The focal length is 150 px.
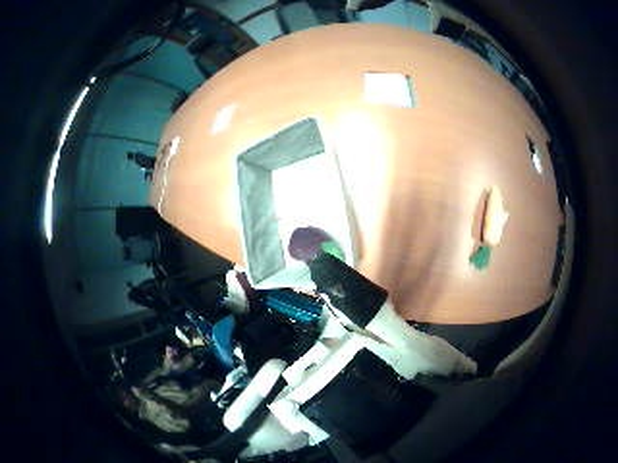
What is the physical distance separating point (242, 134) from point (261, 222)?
1.514 feet

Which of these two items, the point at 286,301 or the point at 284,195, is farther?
the point at 286,301

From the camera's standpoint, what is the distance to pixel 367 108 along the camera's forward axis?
1.123 feet

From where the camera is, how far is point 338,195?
0.229 meters

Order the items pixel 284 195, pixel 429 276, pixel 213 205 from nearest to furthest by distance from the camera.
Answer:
1. pixel 429 276
2. pixel 284 195
3. pixel 213 205

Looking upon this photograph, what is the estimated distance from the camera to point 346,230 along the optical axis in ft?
0.750

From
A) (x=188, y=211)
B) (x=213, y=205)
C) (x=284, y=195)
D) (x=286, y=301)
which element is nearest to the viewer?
(x=284, y=195)

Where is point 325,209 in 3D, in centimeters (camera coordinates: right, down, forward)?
(5.4, -5.0, 40.5)

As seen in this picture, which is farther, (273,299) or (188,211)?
(188,211)

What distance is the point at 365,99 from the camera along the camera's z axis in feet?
1.116

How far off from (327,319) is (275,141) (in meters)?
0.552

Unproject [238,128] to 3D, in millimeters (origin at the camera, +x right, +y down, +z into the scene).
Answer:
(-317, -464, 559)

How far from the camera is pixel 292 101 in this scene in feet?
1.447

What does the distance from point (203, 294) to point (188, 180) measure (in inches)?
95.49

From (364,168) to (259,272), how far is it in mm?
392

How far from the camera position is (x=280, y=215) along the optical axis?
18.24 inches

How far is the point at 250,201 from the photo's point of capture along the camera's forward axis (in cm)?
36.4

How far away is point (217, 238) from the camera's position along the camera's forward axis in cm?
62.4

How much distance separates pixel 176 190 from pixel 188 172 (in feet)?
0.760

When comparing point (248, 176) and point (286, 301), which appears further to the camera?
point (286, 301)

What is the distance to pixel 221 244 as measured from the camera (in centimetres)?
61.3

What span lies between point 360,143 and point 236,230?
544 mm

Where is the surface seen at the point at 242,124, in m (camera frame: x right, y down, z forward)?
(-0.295, -0.476, 0.549)
